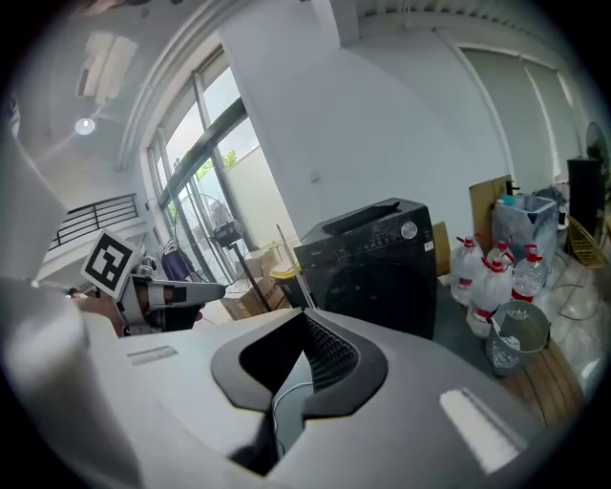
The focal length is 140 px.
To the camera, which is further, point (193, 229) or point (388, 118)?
point (193, 229)

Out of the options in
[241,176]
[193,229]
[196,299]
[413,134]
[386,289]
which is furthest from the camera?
[193,229]

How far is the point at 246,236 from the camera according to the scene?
80.62 inches

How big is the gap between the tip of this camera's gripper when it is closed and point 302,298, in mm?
1241

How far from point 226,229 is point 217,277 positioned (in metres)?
2.43

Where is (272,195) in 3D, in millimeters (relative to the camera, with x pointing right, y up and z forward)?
(-413, 556, 1700)

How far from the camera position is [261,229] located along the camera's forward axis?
194.0 cm

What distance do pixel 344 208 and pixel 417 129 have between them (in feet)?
3.00

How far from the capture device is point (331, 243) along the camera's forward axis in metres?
0.57

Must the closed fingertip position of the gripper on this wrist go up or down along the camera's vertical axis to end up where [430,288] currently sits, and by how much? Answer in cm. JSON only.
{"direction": "down", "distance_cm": 16.1}

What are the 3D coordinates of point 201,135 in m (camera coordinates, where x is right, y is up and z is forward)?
(-1.655, 1.674, 1.680)

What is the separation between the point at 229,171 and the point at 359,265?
7.039ft

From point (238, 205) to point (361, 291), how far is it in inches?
78.13

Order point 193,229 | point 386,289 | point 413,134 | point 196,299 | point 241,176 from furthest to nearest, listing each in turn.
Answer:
point 193,229 → point 241,176 → point 413,134 → point 386,289 → point 196,299

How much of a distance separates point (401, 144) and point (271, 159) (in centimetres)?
114.3

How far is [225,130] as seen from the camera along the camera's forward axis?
161.3 cm

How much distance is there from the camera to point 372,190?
108.4cm

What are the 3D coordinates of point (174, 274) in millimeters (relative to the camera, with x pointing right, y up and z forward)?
(-2937, -758, 2500)

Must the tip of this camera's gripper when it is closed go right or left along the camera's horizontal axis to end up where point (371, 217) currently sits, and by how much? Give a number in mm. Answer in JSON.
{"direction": "right", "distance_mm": 275}

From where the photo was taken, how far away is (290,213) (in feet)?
4.54

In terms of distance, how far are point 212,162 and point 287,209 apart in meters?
1.62

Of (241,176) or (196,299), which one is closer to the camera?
(196,299)

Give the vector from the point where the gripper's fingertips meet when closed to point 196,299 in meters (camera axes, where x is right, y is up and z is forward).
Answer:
(-0.131, -0.021, 0.042)

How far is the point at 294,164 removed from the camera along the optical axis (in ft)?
3.99

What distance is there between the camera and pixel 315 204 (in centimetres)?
127.9

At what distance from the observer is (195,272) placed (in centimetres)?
292.8

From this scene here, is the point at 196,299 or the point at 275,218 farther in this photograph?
the point at 275,218
